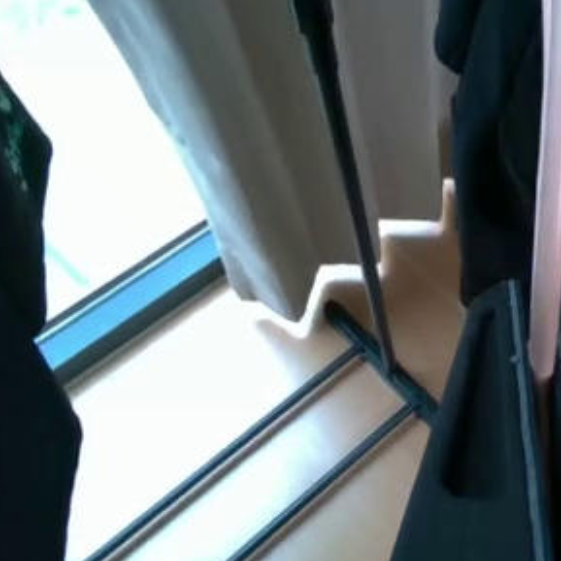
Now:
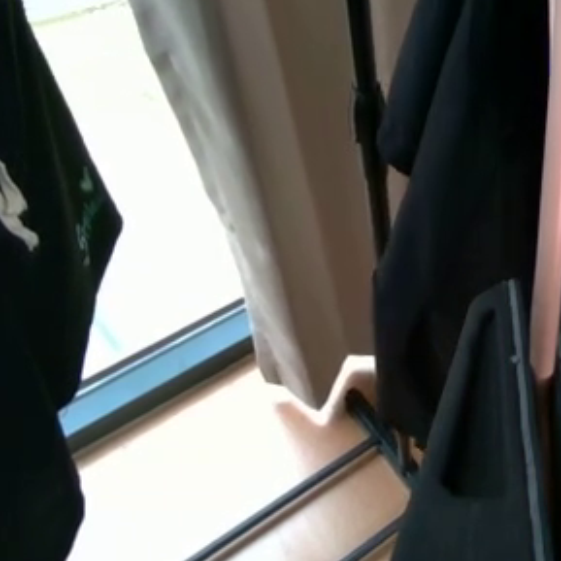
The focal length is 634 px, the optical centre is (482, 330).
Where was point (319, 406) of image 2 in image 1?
[297, 320]
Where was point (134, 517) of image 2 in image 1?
[131, 442]
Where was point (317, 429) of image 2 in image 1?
[298, 343]
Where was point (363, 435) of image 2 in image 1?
[347, 344]
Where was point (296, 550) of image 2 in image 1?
[293, 458]
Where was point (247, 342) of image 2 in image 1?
[218, 261]
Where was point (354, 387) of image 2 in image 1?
[331, 298]
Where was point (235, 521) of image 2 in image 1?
[230, 436]
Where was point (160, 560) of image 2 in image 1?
[162, 479]
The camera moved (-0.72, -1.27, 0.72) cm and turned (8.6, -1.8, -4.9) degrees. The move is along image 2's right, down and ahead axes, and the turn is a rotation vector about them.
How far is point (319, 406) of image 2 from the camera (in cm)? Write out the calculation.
Match in image 1: (297, 320)
Lens distortion: small
With the camera's turn undone = (297, 320) rotated by (-8.6, 1.8, 4.9) degrees = (315, 400)
Disparity in y = 400 - 406 = -6 px, too small to triangulate
Depth by eye: about 120.2 cm
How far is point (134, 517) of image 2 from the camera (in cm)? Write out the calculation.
Match in image 1: (131, 442)
Lens distortion: small
With the camera's turn undone = (131, 442) rotated by (-8.6, 1.8, 4.9) degrees = (132, 510)
Disparity in y = 510 - 517 = -7 px, too small to triangulate
Depth by eye: about 109.2 cm
